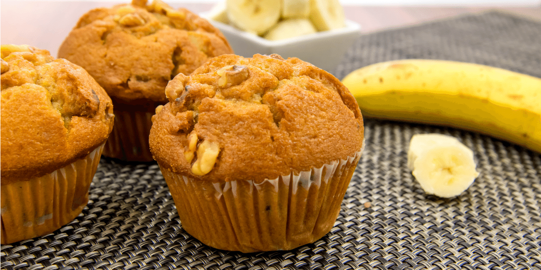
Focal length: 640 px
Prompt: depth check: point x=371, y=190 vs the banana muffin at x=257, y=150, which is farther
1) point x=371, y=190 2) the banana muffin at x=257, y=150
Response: 1)

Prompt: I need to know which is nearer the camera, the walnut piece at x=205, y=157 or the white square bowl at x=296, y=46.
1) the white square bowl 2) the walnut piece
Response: 2)

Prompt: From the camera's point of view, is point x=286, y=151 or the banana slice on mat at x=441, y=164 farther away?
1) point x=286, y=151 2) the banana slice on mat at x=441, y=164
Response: 2)

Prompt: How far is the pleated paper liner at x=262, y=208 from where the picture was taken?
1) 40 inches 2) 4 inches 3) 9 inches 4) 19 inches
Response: 3)

